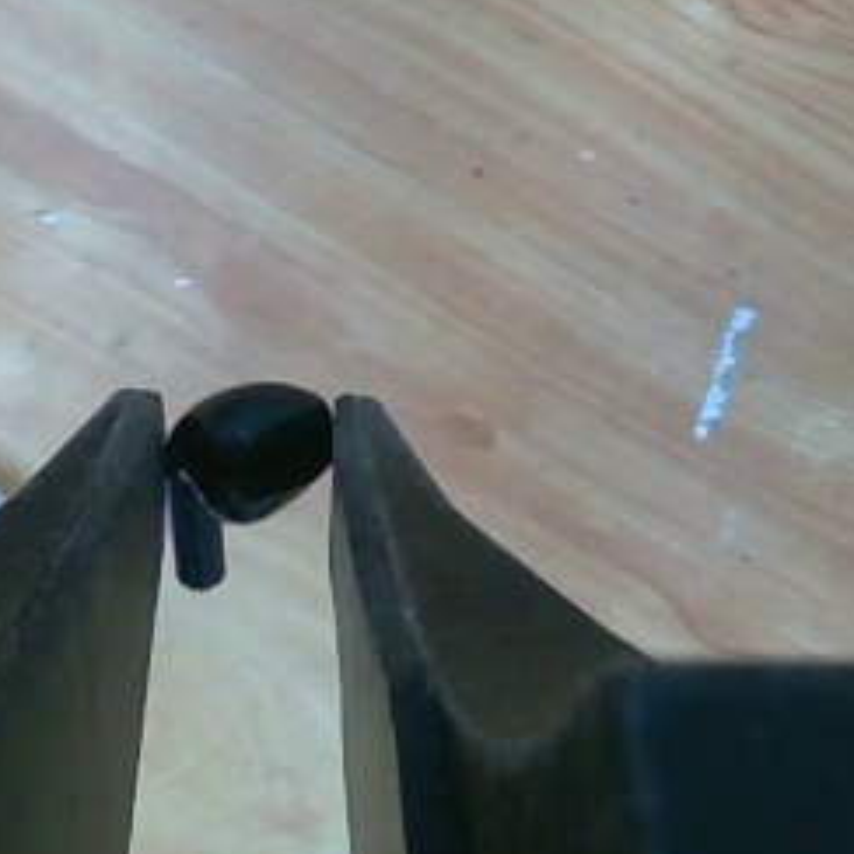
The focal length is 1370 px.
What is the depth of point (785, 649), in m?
0.26
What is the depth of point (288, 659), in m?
0.27
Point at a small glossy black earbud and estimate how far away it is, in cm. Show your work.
Pixel: (250, 446)
Endpoints: (179, 422), (273, 510)
Span in pixels = √((273 - 179)² + (510 - 422)²) = 129 px
Real span ≈ 1.4 cm
Depth = focal length · real span / span in pixels = 1370 · 1.4 / 129 = 14.9 cm
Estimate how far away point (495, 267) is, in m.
0.26
